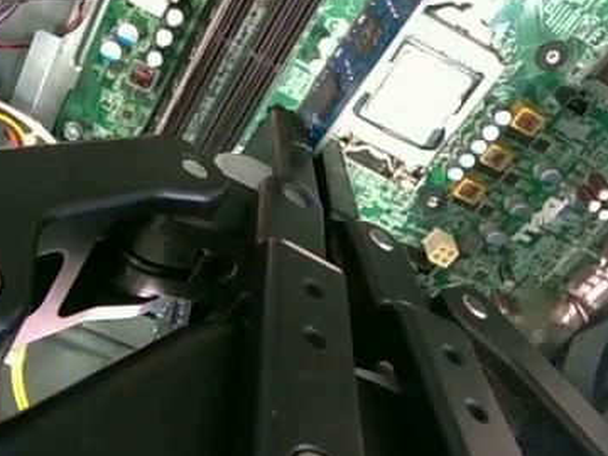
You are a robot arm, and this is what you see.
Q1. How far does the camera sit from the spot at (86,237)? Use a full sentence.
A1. The estimated depth of the spot at (86,237) from the camera is 10 cm.

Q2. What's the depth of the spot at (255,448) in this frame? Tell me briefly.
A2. The scene depth at the spot at (255,448) is 7 cm.

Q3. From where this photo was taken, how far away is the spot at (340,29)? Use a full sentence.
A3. Relative to the camera, the spot at (340,29) sits at a depth of 25 cm.

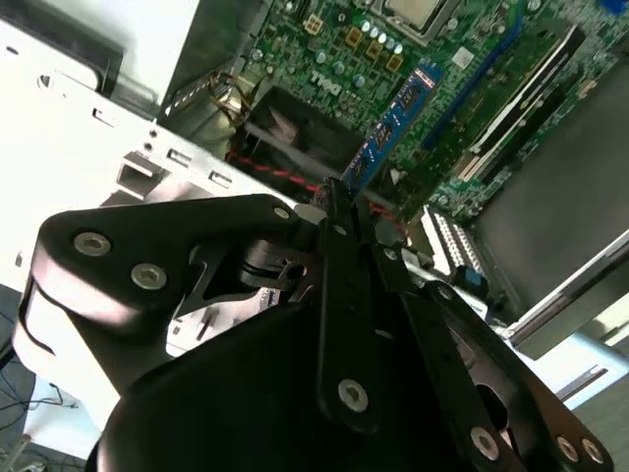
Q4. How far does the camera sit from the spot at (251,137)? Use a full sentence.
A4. The estimated depth of the spot at (251,137) from the camera is 20 cm.

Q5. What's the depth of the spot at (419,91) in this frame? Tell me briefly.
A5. The scene depth at the spot at (419,91) is 14 cm.

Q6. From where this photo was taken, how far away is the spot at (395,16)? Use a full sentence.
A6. Relative to the camera, the spot at (395,16) sits at a depth of 28 cm.

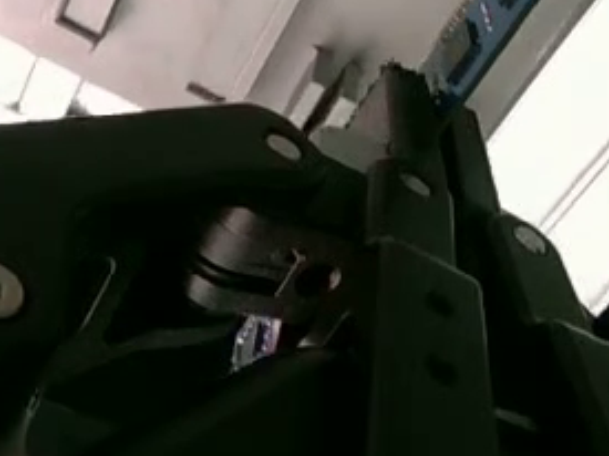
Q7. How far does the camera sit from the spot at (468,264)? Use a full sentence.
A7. The estimated depth of the spot at (468,264) from the camera is 13 cm.

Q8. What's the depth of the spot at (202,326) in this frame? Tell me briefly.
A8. The scene depth at the spot at (202,326) is 11 cm.

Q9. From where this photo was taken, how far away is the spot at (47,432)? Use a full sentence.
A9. Relative to the camera, the spot at (47,432) sits at a depth of 8 cm.

